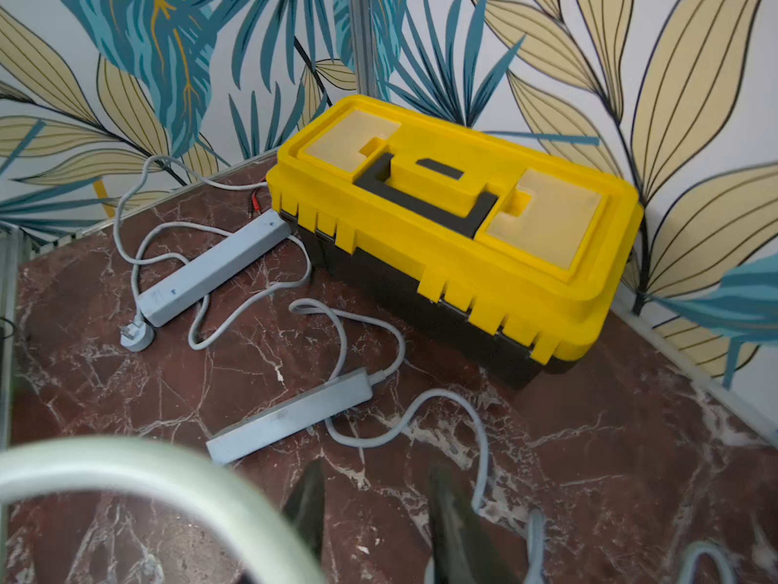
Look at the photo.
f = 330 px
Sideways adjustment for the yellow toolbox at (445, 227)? Right: 0.060 m
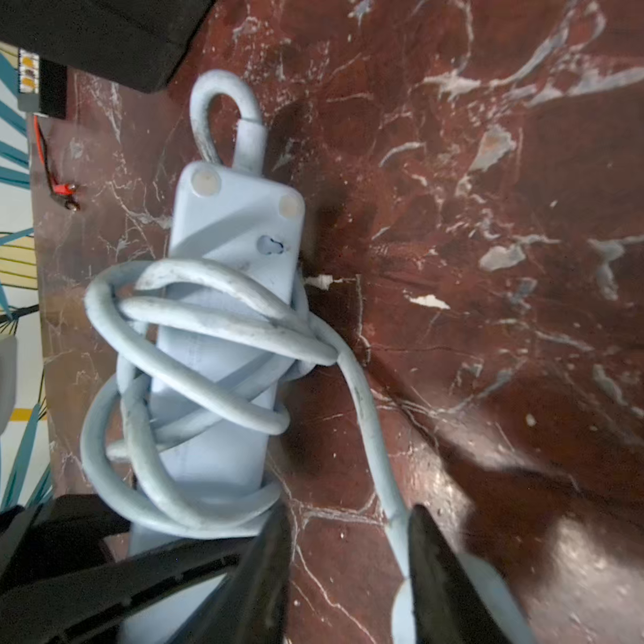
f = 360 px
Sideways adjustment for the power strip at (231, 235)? Left: 0.040 m
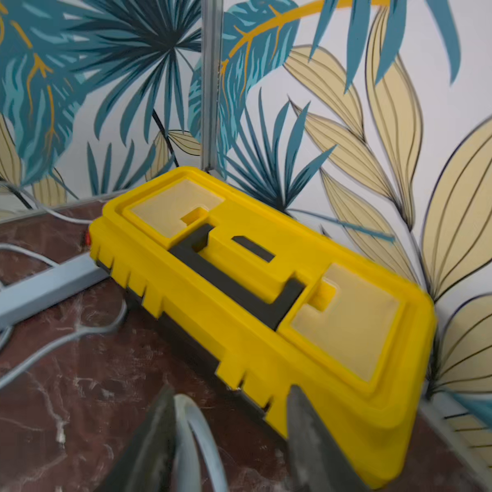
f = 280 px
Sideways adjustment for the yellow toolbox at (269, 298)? Right: 0.035 m
